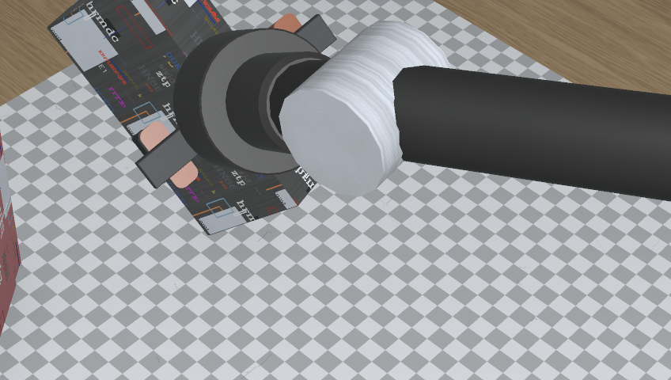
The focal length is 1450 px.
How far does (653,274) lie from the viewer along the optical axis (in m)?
0.925

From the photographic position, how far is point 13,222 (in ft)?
2.853

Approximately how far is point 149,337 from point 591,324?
0.271m

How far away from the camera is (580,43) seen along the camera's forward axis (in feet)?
8.199

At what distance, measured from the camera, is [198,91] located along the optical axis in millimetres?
721

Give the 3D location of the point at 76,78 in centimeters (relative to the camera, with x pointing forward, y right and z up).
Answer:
(102.9, -18.4, 7.9)

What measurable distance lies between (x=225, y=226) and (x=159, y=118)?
8.1cm

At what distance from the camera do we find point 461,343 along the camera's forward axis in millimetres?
878

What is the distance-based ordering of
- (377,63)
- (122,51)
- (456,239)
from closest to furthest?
1. (377,63)
2. (122,51)
3. (456,239)

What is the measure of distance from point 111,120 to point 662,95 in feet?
1.716

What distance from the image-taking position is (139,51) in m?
0.828

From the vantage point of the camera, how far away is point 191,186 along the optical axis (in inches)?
34.70

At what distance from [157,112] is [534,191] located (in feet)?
0.888

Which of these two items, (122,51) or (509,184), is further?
(509,184)

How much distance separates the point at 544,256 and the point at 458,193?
7.5 centimetres

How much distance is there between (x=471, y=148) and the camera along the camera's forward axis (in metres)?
0.578

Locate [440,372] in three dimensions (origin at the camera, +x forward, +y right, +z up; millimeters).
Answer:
(862, 62, -109)

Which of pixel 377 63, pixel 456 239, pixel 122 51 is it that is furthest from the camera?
pixel 456 239

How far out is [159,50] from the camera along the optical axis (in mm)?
819

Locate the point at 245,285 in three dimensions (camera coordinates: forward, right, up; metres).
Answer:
(0.902, -0.056, -0.059)

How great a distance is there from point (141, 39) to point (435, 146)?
0.287 meters

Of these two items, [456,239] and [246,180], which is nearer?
[246,180]
